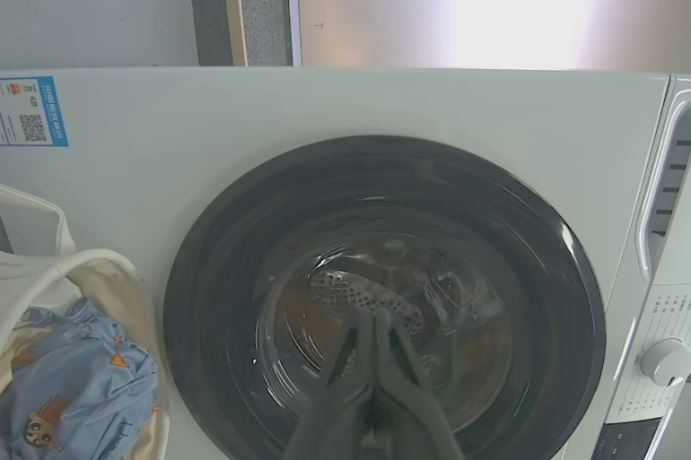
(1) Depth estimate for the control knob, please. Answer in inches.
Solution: 18.7 inches.
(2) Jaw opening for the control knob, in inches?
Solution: 2.1 inches.
